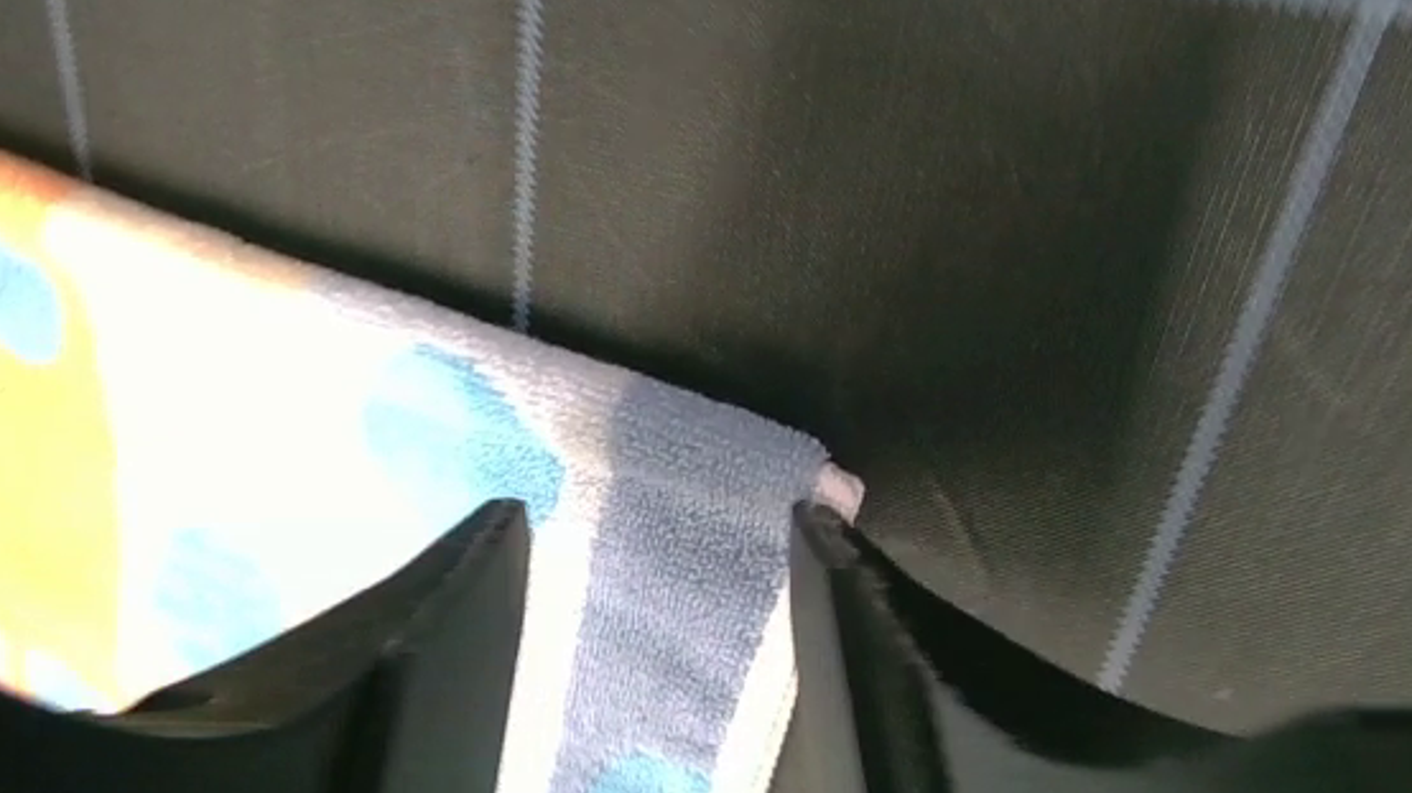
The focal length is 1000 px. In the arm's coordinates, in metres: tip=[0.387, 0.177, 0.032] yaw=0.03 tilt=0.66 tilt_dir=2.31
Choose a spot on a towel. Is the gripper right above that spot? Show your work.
Towel: at (166, 432)
Spot straight below the gripper: (675, 503)
Offset right in the picture ≈ -0.121 m
Offset up in the picture ≈ -0.013 m, ignoring height (the point only appears above the landing spot because of the viewpoint)
Picture right, in the arm's axes = (cos(yaw), sin(yaw)) = (cos(0.03), sin(0.03)) = (1.000, 0.030)
Picture up, in the arm's axes = (-sin(yaw), cos(yaw)) = (-0.030, 1.000)
Move = offset right × picture right + offset up × picture up = -0.121 × (1.000, 0.030) + (-0.013) × (-0.030, 1.000) = (-0.121, -0.017) m
Goal = tip + move = (0.387, 0.177) + (-0.121, -0.017) = (0.266, 0.160) m
Distance to move = √((-0.121)² + (-0.017)²) = 0.122 m
Lined up (within 0.02 m)? 0.122 ≥ 0.02, so no
